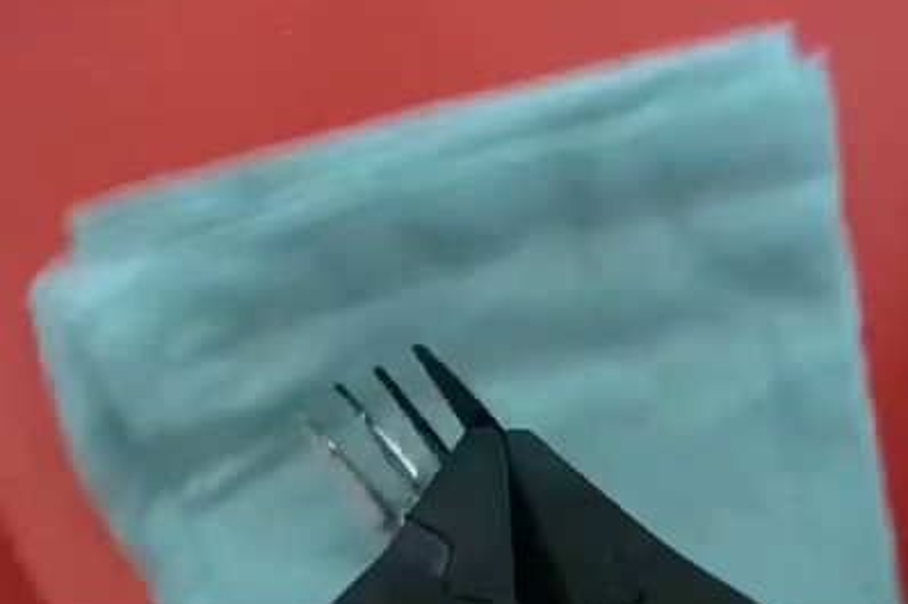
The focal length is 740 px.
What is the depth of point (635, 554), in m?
0.068
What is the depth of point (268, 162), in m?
0.108
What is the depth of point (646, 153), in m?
0.107
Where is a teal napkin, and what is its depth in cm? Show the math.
Position in the image: (571, 229)
Edges: (62, 426), (856, 317)
Span in pixels = √((856 - 62)² + (426 - 317)²) = 801 px
Actual span ≈ 12.6 cm
Distance from the camera = focal length · actual span / span in pixels = 740 · 12.6 / 801 = 11.6 cm
